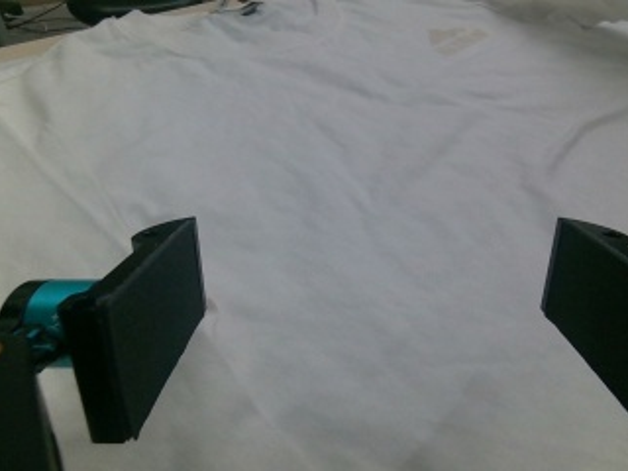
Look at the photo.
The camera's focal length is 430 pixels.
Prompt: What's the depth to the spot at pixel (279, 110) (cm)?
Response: 26.9 centimeters.

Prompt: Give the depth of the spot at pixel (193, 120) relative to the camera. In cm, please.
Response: Approximately 25.8 centimeters.

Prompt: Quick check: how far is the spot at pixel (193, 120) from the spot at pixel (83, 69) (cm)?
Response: Roughly 10.2 centimeters.

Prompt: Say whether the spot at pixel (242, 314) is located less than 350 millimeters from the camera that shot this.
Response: yes

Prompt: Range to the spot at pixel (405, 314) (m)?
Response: Around 0.168 meters.

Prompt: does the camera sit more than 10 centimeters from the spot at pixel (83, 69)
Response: yes

